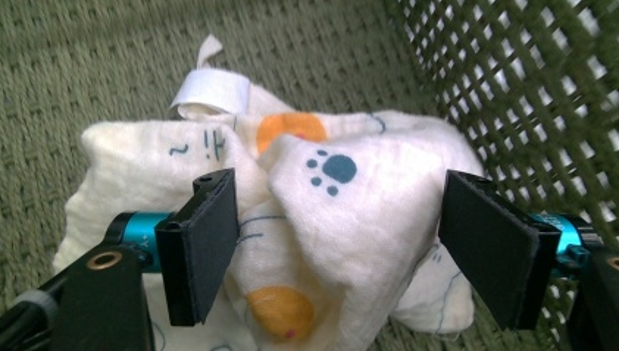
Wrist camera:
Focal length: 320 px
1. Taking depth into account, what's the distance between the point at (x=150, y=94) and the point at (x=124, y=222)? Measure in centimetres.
12.6 centimetres
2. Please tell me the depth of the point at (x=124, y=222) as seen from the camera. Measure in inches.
3.1 inches
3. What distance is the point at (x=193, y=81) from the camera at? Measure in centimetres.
17.4 centimetres
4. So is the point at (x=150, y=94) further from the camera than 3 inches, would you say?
Yes
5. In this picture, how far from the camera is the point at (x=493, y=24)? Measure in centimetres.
14.7 centimetres
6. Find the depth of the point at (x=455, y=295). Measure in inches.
5.5 inches
